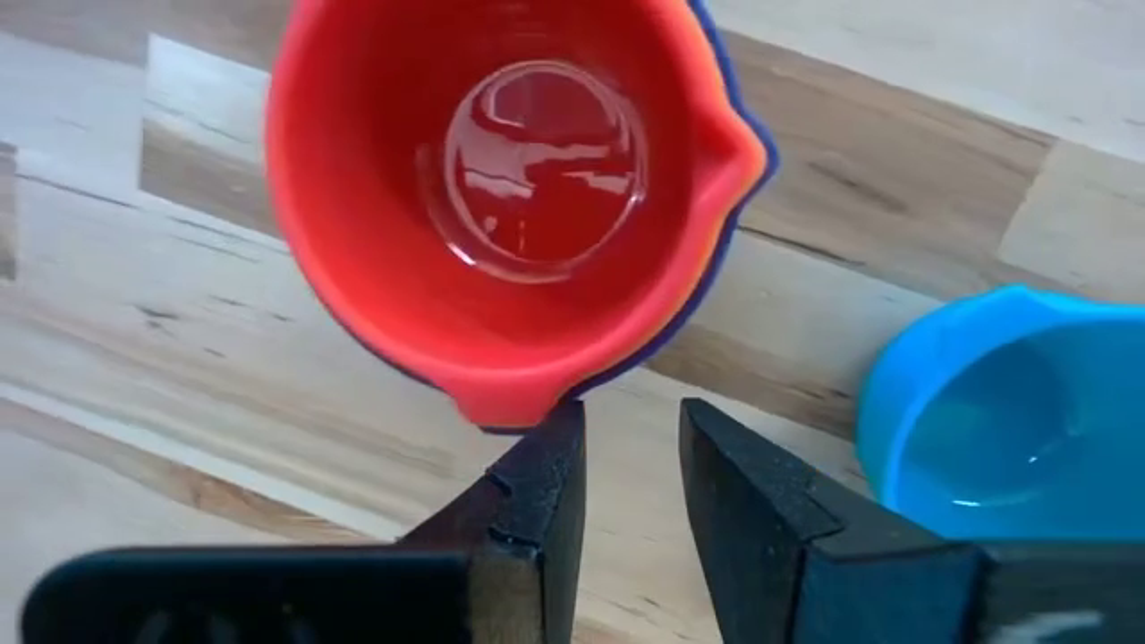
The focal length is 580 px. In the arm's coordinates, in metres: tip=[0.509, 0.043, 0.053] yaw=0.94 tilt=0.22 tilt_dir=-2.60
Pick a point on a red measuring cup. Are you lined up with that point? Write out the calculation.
Red measuring cup: pixel (501, 179)
Where the gripper would land: (661, 338)
Gap right in the picture ≈ -0.040 m
Gap up in the picture ≈ 0.043 m
Picture right, in the arm's axes = (cos(yaw), sin(yaw)) = (cos(0.94), sin(0.94)) = (0.590, 0.808)
Picture up, in the arm's axes = (-sin(yaw), cos(yaw)) = (-0.808, 0.590)
Move = gap right × picture right + gap up × picture up = -0.040 × (0.590, 0.808) + 0.043 × (-0.808, 0.590) = (-0.058, -0.007) m
New position = tip + move = (0.509, 0.043) + (-0.058, -0.007) = (0.451, 0.036) m
Distance to move = √((-0.058)² + (-0.007)²) = 0.058 m
Lined up (within 0.02 m)? 0.058 ≥ 0.02, so no
